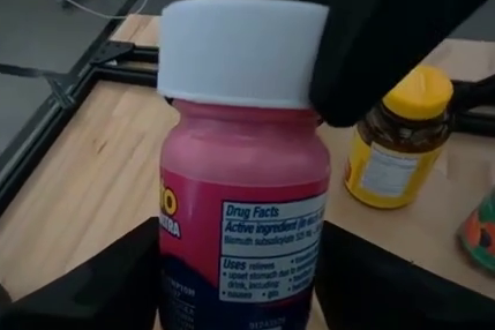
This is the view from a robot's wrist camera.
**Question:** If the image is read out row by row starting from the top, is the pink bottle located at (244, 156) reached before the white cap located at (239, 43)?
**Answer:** no

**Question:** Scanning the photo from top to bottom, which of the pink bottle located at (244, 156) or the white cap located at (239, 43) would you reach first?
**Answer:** the white cap

